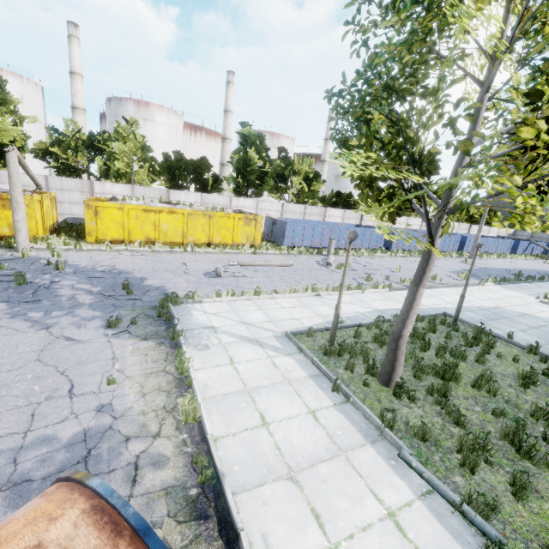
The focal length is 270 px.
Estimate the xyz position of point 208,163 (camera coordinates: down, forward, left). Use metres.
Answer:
(-12.25, 30.28, 7.24)

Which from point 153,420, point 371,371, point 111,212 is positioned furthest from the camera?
point 111,212

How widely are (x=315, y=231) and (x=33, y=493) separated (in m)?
23.0

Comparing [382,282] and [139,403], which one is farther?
[382,282]

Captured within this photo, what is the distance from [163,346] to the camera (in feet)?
23.4

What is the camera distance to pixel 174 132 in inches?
1998

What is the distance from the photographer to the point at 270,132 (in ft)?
186

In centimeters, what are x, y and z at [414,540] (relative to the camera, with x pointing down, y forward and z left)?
(344, 355, -181)

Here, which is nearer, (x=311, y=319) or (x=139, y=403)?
(x=139, y=403)

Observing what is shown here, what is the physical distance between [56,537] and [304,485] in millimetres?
3451

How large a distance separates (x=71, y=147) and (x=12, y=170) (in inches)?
586

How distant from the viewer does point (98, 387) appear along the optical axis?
18.0ft

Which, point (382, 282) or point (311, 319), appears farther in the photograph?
point (382, 282)

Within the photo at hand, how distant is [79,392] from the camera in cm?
526

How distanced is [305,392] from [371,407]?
142 cm

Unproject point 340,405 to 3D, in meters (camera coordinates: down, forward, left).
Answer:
(2.77, 5.81, -1.39)

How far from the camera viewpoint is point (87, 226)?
659 inches

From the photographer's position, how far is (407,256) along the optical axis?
27078 millimetres

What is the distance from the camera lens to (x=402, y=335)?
621 centimetres

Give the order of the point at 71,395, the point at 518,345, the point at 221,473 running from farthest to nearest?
the point at 518,345, the point at 71,395, the point at 221,473

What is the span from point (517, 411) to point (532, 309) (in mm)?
11595

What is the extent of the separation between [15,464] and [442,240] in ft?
124

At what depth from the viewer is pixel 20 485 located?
11.9 ft
